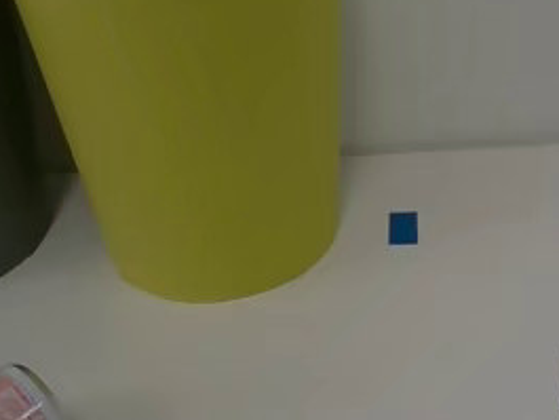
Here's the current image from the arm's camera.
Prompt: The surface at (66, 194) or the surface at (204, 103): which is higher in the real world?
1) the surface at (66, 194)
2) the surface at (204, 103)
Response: 2

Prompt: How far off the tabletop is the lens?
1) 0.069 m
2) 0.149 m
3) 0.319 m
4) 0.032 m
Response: 3

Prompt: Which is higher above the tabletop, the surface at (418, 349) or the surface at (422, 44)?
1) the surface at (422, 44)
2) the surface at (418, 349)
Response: 1

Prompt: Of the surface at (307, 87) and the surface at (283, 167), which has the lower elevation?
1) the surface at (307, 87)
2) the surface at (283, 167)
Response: 2

